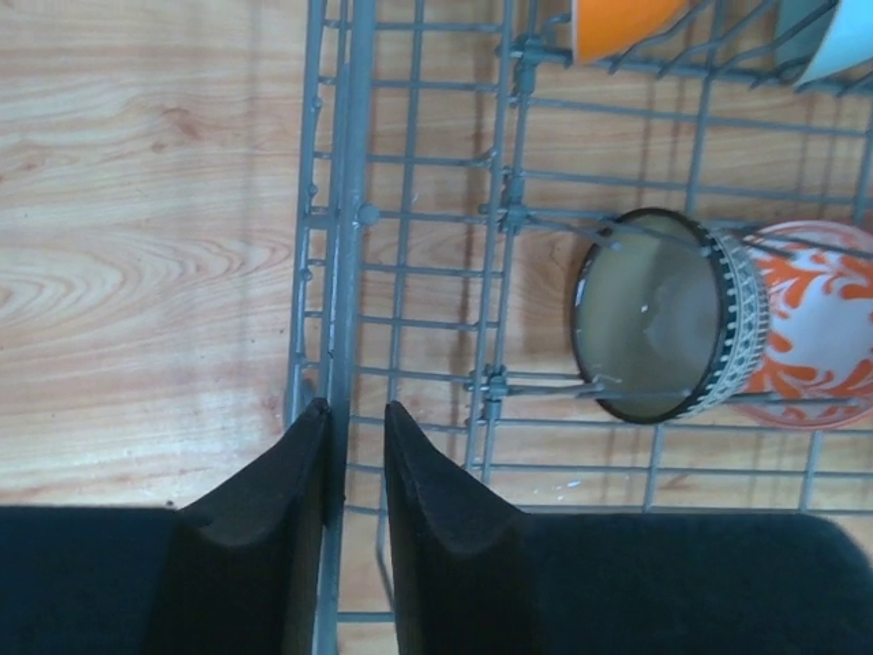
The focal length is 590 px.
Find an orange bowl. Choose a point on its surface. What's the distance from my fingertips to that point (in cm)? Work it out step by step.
Where the fingertips would meet: at (355, 407), depth ≈ 14.9 cm
Orange bowl: at (847, 299), depth ≈ 30.6 cm
Forward = object depth − fingertip depth = 30.6 − 14.9 = 15.7 cm
Right of the fingertips ≈ 25.8 cm
Down from the fingertips ≈ -3.6 cm
Total distance = √(forward² + right² + down²) = √(15.7² + 25.8² + (-3.6)²) = 30.4 cm
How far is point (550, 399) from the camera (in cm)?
38.9
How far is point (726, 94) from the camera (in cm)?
37.2
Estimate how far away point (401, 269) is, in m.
0.364
